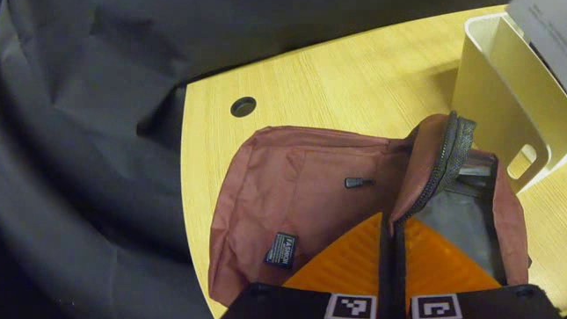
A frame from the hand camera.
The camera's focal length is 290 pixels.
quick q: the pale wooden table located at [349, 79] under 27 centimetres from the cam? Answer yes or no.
no
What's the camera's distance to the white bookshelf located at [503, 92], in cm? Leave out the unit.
26.0
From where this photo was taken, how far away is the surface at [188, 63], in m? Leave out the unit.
0.580
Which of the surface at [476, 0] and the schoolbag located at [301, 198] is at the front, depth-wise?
schoolbag located at [301, 198]
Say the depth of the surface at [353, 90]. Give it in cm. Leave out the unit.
51.2
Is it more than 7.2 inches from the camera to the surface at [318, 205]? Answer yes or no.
yes
